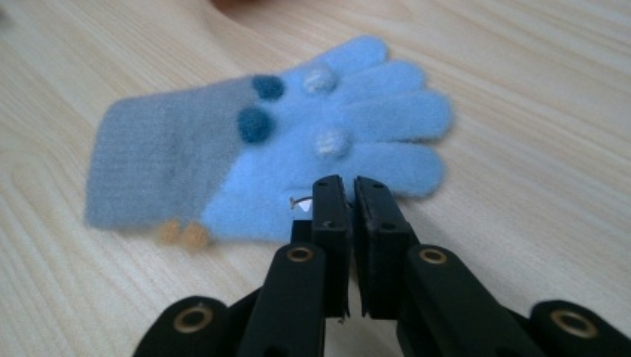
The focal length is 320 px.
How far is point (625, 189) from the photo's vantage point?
0.357 ft

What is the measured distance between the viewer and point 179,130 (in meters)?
0.134

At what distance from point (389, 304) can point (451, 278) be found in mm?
19

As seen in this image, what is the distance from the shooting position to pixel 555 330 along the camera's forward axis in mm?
52

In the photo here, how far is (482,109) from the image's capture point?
0.419 feet

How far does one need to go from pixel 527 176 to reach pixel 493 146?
16 mm

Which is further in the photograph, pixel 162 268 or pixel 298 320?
pixel 162 268

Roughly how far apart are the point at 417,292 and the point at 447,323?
1.1 centimetres

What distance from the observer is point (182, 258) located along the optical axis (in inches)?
4.74

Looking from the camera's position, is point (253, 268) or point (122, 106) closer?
point (253, 268)

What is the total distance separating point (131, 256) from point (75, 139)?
0.068 metres

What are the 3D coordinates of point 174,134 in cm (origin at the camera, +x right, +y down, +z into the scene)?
(-5.8, -1.9, 13.4)

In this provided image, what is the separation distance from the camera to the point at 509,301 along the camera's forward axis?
0.333 feet

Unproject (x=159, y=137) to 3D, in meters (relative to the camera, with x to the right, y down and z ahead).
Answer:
(-0.064, -0.017, 0.134)

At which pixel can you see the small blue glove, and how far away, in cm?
[289, 156], 12.6 cm

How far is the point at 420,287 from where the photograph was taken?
62 millimetres

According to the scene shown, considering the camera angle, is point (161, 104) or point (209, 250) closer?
point (209, 250)

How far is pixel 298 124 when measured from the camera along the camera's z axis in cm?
13.1
